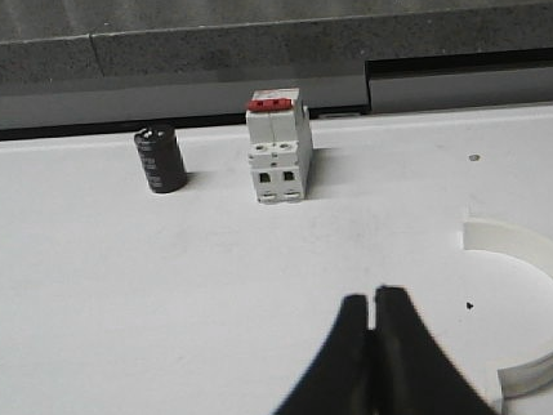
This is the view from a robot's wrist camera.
- Sharing only one half of the picture, right or left, which half would mostly leave out the black cylinder at column 156, row 142?
= right
- To centre the black cylinder at column 156, row 142 in a zoomed-in view, which direction should the view window pan, left or right?
= left
